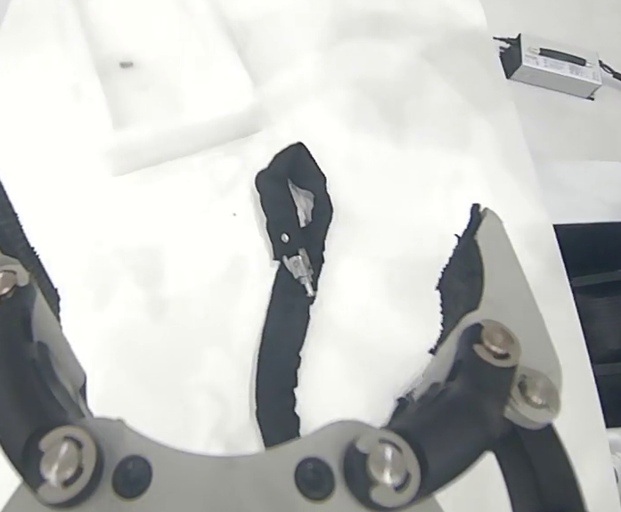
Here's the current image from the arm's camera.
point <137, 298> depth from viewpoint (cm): 35
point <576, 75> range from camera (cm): 131
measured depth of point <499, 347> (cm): 9
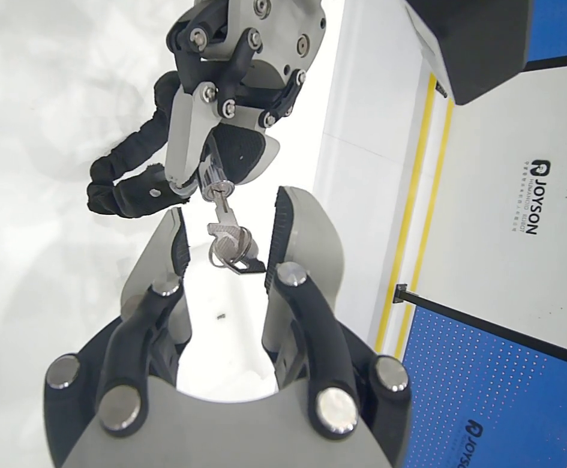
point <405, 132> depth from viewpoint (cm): 183
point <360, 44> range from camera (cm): 141
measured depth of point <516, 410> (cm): 172
